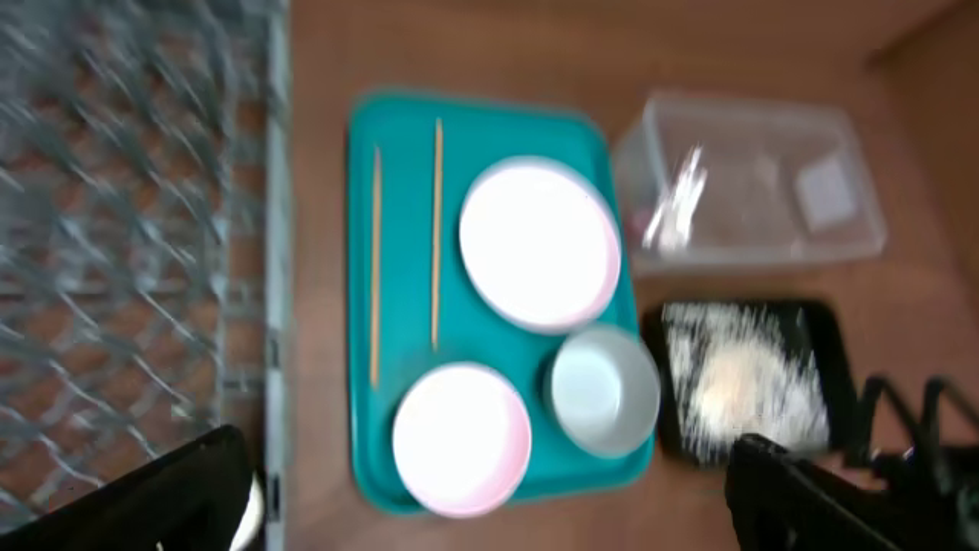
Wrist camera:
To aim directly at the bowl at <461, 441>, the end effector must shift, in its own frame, down.
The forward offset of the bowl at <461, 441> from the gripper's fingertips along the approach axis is 26cm.
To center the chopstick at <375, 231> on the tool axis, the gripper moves 11cm left and 10cm down.
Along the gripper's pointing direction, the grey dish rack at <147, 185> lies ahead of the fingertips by 34cm.
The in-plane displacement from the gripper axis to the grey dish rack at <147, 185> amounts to 29cm left and 4cm down.
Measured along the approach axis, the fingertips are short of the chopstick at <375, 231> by 38cm.
